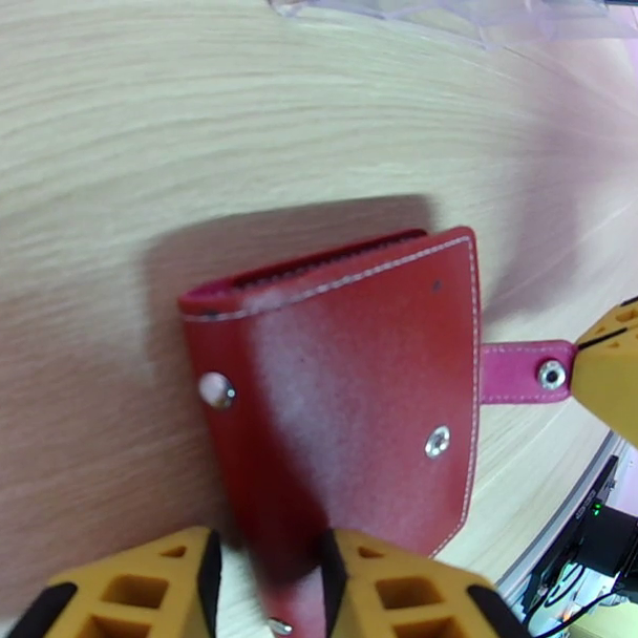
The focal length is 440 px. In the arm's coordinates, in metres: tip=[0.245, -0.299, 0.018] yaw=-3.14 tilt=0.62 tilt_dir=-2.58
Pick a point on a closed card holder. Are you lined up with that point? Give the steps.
Closed card holder: pixel (355, 367)
Going straight down, the gripper lands at: (274, 543)
Offset right in the image: about 0.014 m
Offset up in the image: about 0.041 m
Image right, in the arm's axes = (cos(yaw), sin(yaw)) = (cos(-3.14), sin(-3.14)) = (-1.000, -0.002)
Image up, in the arm's axes = (-sin(yaw), cos(yaw)) = (0.002, -1.000)
Move = offset right * image right + offset up * image up = 0.014 * (-1.000, -0.002) + 0.041 * (0.002, -1.000) = (-0.014, -0.041) m
Target = tip + move = (0.245, -0.299) + (-0.014, -0.041) = (0.231, -0.340) m
Length of the move = sqrt((-0.014)^2 + (-0.041)^2) = 0.043 m
Lined up (within 0.02 m)? 0.043 >= 0.02, so no
